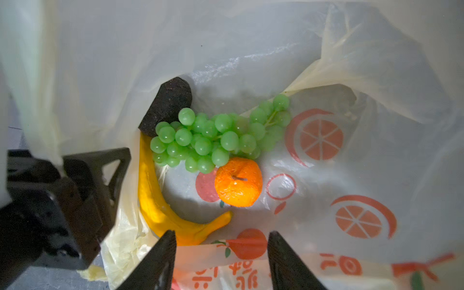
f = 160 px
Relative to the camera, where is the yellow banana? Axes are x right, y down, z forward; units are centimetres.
[-7.6, 8.7, 20.4]
